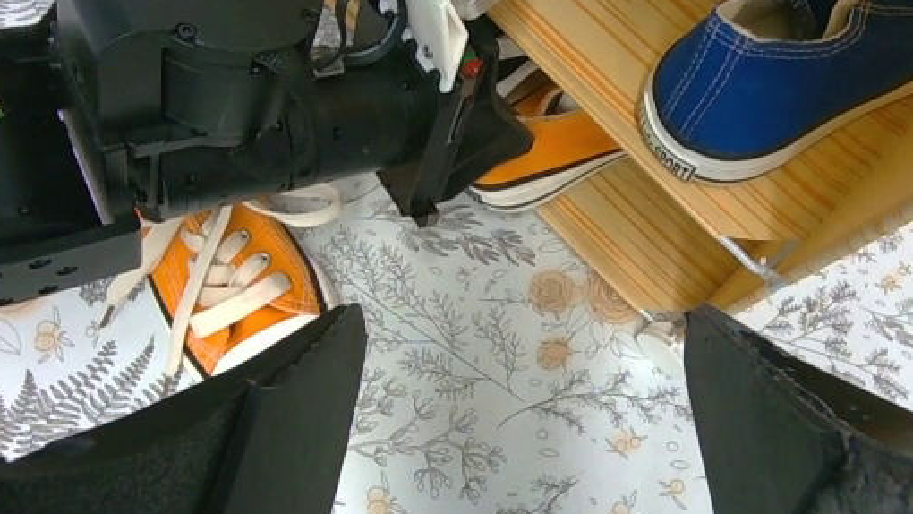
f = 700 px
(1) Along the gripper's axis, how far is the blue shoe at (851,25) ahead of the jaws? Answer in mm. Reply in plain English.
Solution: 156 millimetres ahead.
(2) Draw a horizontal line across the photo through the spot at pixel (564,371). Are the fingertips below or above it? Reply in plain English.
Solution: In the photo, the fingertips are above the spot at pixel (564,371).
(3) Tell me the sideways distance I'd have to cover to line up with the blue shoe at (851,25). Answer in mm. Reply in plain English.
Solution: Maybe 127 millimetres right.
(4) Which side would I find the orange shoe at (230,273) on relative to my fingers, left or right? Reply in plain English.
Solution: From what I can see, left.
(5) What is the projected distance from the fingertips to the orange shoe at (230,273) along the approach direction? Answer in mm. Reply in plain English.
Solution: That'd be 140 millimetres.
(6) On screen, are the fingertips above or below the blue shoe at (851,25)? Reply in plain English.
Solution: The fingertips appear below the blue shoe at (851,25) in the image.
